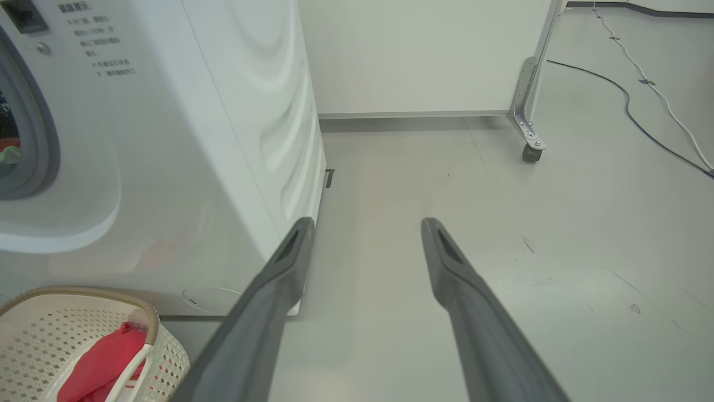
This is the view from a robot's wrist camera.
Input: Guess how far pixel (x=631, y=77) is from the lens. I need it in mm.
Output: 1139 millimeters
Input: What is the Euclidean distance between pixel (x=163, y=119) and pixel (x=602, y=157) (mm)?
Output: 1033 millimeters
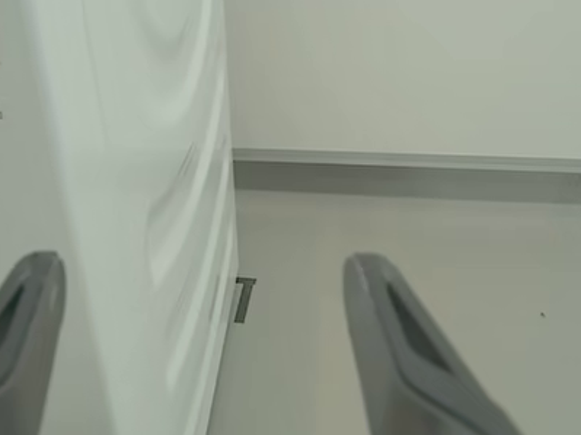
Input: Guess how far pixel (x=561, y=182) is from the lens. I need it in mm.
Output: 1079 millimeters
Input: What is the Euclidean distance between pixel (x=201, y=336) and pixel (x=543, y=413) (mm)?
Output: 340 millimeters
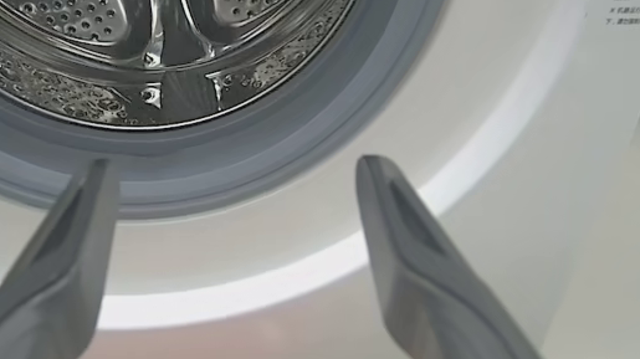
Input: Guess how far pixel (x=592, y=134) is from the lens. I need it in mm.
Output: 396 millimeters
Input: What is the Euclidean distance between pixel (x=592, y=332) and pixel (x=247, y=280) (mm)?
Output: 581 millimeters
